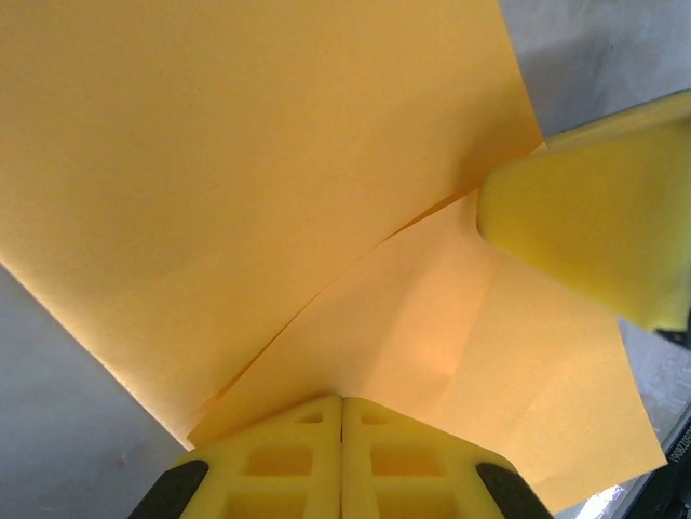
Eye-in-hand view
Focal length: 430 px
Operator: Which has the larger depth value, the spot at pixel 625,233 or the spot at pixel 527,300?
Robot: spot at pixel 527,300
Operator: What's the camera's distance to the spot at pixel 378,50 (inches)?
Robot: 3.1
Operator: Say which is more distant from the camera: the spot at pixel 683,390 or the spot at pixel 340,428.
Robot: spot at pixel 683,390
